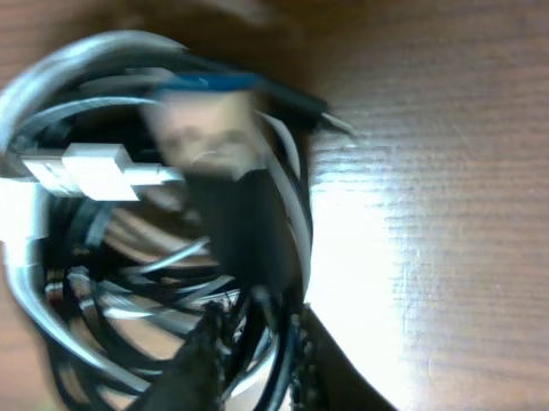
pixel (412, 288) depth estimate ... 14.6cm
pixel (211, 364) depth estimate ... 7.3cm
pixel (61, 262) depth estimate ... 11.4cm
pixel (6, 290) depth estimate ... 18.0cm
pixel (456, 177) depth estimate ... 12.0cm
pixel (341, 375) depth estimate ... 6.4cm
